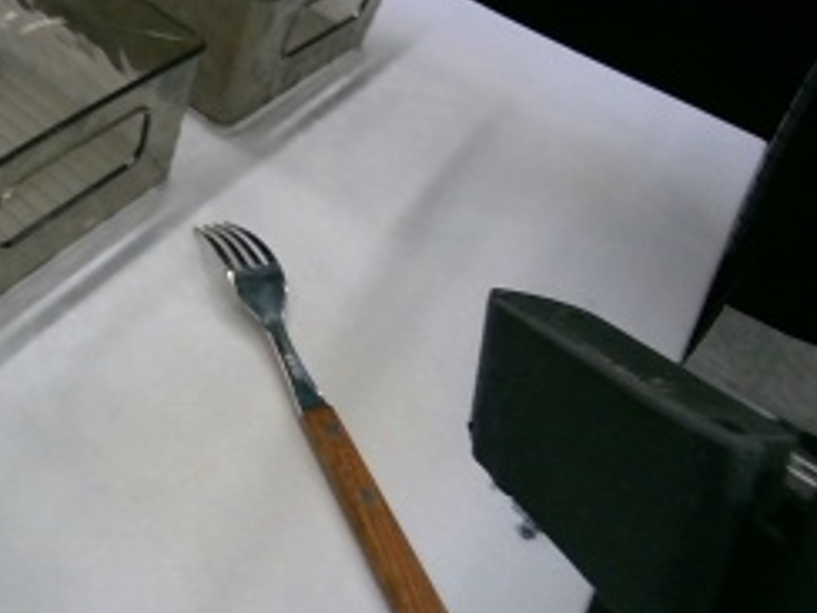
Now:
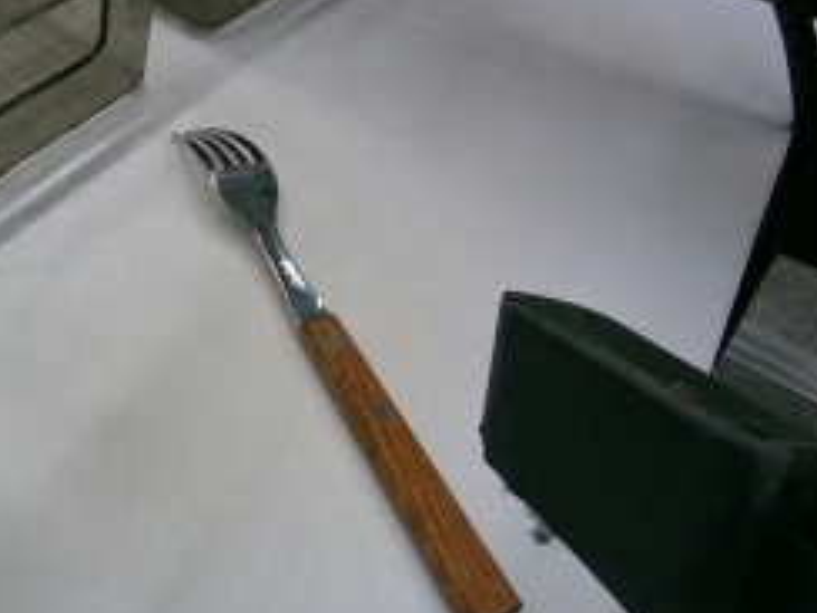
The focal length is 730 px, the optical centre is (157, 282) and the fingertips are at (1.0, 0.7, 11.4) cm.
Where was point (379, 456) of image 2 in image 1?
[365, 533]
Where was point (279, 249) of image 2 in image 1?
[285, 344]
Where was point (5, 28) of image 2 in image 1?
[65, 151]
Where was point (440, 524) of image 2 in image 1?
[413, 594]
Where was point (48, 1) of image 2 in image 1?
[101, 128]
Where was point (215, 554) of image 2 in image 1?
[228, 612]
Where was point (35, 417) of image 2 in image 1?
[78, 487]
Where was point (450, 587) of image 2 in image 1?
out of view
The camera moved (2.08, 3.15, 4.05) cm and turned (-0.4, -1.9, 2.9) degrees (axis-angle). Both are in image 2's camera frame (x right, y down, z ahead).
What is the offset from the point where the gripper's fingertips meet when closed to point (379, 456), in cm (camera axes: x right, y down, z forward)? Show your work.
In image 1: (365, 533)
Lens distortion: small
With the camera's turn undone = (365, 533) rotated by (0.4, 1.9, -2.9) degrees = (403, 518)
Shift in y = 518 - 456 = 62 px
Pixels from centre = 518 - 282 = 236 px
Depth = (focal length * move down - pixels from centre * move ahead) / shift = (730 * 3.15 - 236 * 4.05) / 62 = (2299.5 - 955.8) / 62 = 1343.7 / 62 = 21.7 cm
Right of the camera = (x - centre x) * depth / focal length = (379 - 157) * 21.7 / 730 = 6.6 cm
Down from the camera = (y - centre y) * depth / focal length = (456 - 282) * 21.7 / 730 = 5.2 cm
Offset = (right, down, depth) - fingertips = (6.6, 5.2, 21.7) - (1.0, 0.7, 11.4) = (5.6, 4.5, 10.3) cm
Between the fingers? no
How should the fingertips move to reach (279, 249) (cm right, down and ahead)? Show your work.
In image 1: (285, 344)
Lens distortion: small
With the camera's turn undone = (285, 344) rotated by (0.4, 1.9, -2.9) degrees = (313, 332)
Shift in y = 332 - 249 = 83 px
Pixels from centre = 332 - 282 = 50 px
Depth = (focal length * move down - pixels from centre * move ahead) / shift = (730 * 3.15 - 50 * 4.05) / 83 = (2299.5 - 202.5) / 83 = 2097 / 83 = 25.3 cm
Right of the camera = (x - centre x) * depth / focal length = (279 - 157) * 25.3 / 730 = 4.2 cm
Down from the camera = (y - centre y) * depth / focal length = (249 - 282) * 25.3 / 730 = -1.1 cm
Offset = (right, down, depth) - fingertips = (4.2, -1.1, 25.3) - (1.0, 0.7, 11.4) = (3.2, -1.8, 13.9) cm
Between the fingers? no
